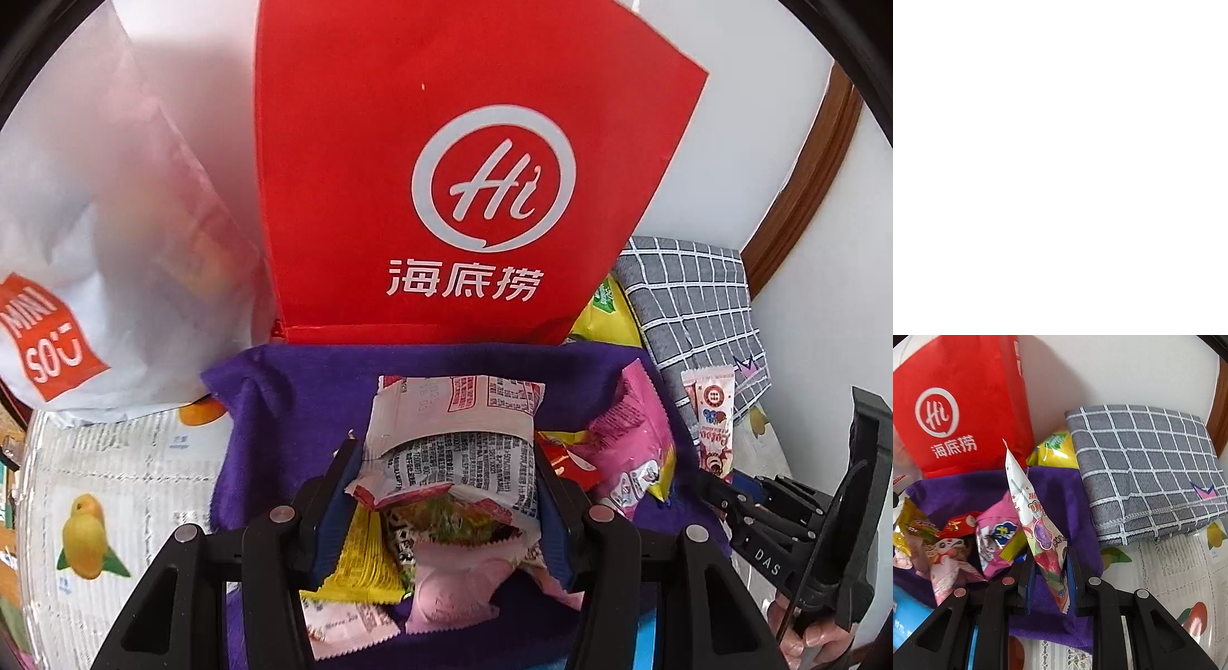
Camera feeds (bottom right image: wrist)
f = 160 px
distance camera to the yellow bag at (x=1056, y=451) = 0.233m
distance camera to the long white-and-pink candy packet at (x=1033, y=516) = 0.096m
distance camera to the folded grey checked cloth at (x=1145, y=468) = 0.208m
distance camera to pixel (x=1075, y=510) = 0.184m
distance camera to pixel (x=1044, y=374) = 0.211m
distance camera to pixel (x=1041, y=612) = 0.131m
pixel (x=1166, y=532) range from camera = 0.160m
pixel (x=961, y=505) distance from viewpoint = 0.226m
